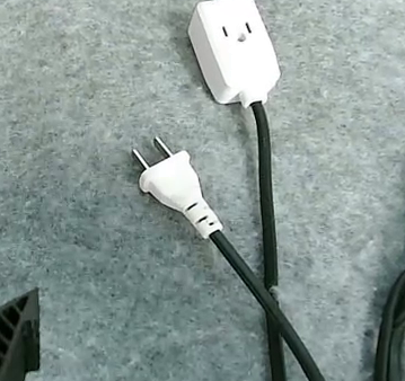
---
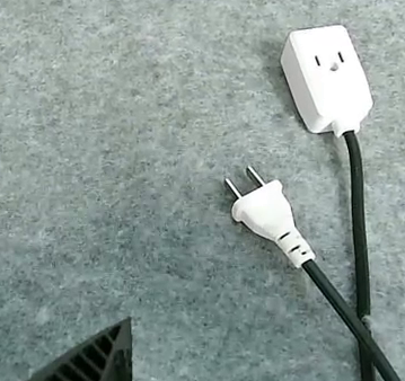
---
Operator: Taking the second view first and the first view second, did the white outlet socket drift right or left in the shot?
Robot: left
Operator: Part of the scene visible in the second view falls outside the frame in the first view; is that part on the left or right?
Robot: left
